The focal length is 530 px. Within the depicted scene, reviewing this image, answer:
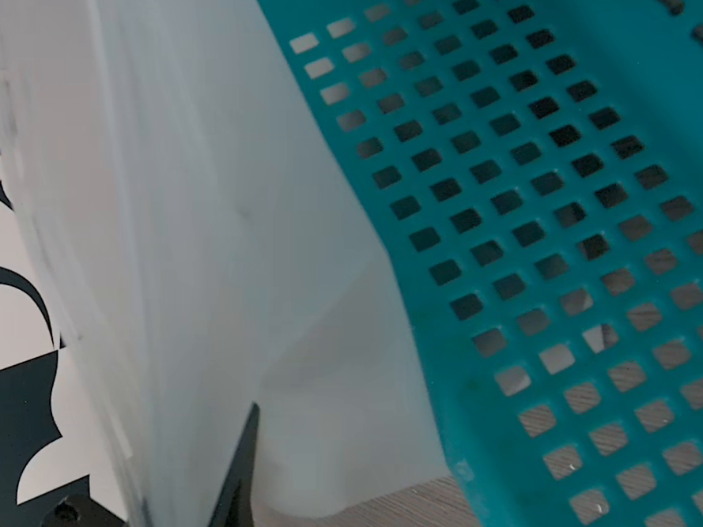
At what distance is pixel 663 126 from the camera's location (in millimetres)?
205

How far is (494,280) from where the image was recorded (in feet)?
0.563

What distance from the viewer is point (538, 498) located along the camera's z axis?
14.9cm

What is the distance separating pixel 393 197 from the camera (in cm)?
17.4

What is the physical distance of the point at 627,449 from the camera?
161mm

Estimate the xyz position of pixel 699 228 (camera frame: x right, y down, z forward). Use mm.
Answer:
(91, -8, 193)

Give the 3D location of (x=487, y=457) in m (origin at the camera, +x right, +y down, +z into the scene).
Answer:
(0.031, 0.046, 0.149)

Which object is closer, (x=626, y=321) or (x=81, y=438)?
(x=626, y=321)

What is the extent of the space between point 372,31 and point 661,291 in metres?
0.111

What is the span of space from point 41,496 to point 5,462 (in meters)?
0.064

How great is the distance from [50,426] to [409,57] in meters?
0.609

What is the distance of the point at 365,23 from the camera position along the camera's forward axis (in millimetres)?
199

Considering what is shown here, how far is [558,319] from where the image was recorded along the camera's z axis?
17.2 cm

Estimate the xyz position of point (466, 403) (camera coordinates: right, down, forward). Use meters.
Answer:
(0.027, 0.034, 0.154)

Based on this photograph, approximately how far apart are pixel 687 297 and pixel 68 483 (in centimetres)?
65.6

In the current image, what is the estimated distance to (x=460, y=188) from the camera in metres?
0.182

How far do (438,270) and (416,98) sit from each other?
0.055 m

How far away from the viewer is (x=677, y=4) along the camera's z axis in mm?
205

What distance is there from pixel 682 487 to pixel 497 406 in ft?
0.145
